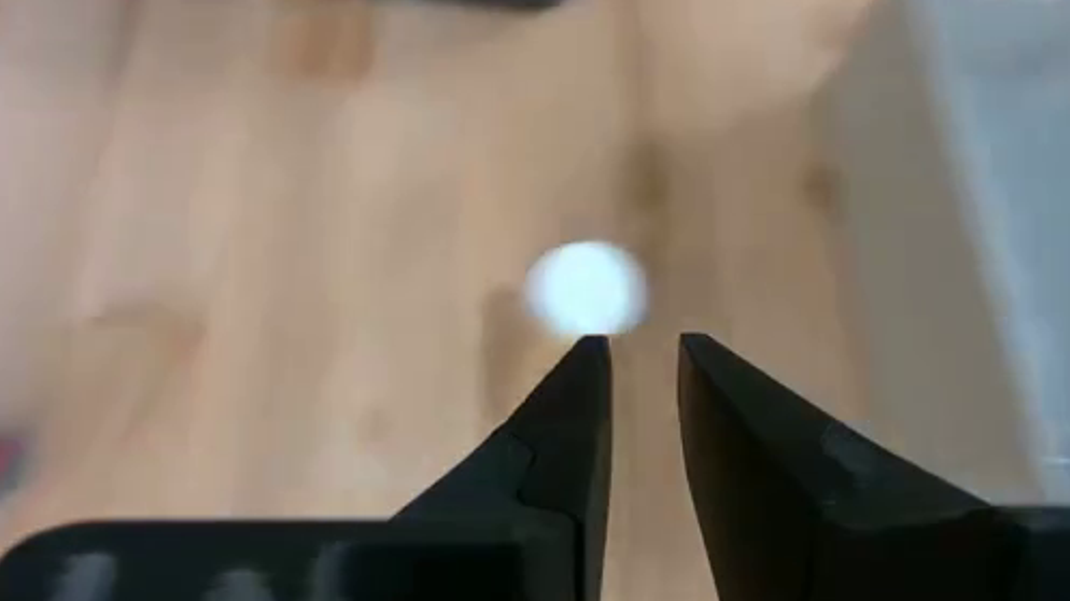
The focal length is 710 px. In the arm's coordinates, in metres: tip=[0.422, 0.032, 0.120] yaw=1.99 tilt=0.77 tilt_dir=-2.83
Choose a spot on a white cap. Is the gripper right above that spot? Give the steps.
White cap: pixel (584, 289)
Going straight down, the gripper lands at: (584, 462)
Offset right in the image ≈ -0.006 m
Offset up in the image ≈ 0.036 m
Image right, in the arm's axes = (cos(yaw), sin(yaw)) = (cos(1.99), sin(1.99)) = (-0.407, 0.913)
Image up, in the arm's axes = (-sin(yaw), cos(yaw)) = (-0.913, -0.407)
Move = offset right · image right + offset up · image up = -0.006 · (-0.407, 0.913) + 0.036 · (-0.913, -0.407) = (-0.030, -0.020) m
Target = tip + move = (0.422, 0.032) + (-0.030, -0.020) = (0.392, 0.012) m
Distance to move = √((-0.030)² + (-0.020)²) = 0.036 m
Lined up (within 0.02 m)? 0.036 ≥ 0.02, so no
